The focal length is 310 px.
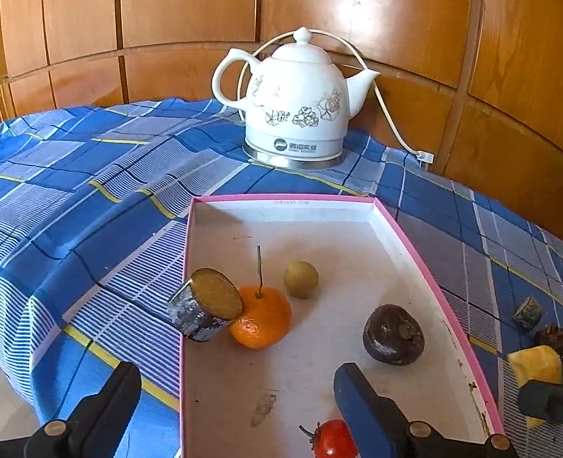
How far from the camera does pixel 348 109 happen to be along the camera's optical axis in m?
0.408

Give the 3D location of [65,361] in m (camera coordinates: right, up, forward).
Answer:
(-0.150, -0.088, 0.160)

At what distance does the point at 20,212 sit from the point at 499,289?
0.598 meters

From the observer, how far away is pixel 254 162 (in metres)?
0.423

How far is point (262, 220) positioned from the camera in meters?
0.300

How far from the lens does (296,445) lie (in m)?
0.139

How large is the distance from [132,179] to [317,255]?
0.250 meters

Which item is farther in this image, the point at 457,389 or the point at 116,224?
the point at 116,224

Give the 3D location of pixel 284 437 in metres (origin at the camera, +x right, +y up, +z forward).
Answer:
(0.005, -0.114, 0.142)

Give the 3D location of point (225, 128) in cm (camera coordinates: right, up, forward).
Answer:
(-9.1, 17.5, 50.4)

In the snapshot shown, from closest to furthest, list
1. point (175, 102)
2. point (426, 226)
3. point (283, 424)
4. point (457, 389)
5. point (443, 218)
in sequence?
1. point (283, 424)
2. point (457, 389)
3. point (426, 226)
4. point (443, 218)
5. point (175, 102)

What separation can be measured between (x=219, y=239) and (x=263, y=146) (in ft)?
0.644

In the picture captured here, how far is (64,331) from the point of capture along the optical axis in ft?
0.573

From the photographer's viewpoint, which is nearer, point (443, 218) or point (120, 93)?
point (443, 218)

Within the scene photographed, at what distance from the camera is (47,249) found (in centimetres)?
23.7

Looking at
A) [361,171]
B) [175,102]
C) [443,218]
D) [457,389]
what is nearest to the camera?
[457,389]

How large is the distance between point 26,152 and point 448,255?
2.474ft

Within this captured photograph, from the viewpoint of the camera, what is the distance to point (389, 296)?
242 millimetres

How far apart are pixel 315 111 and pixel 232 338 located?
0.987 ft

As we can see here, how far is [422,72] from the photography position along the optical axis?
454 millimetres

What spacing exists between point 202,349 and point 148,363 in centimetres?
3.7

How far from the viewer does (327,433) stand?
127 mm

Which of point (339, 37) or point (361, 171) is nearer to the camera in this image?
point (361, 171)
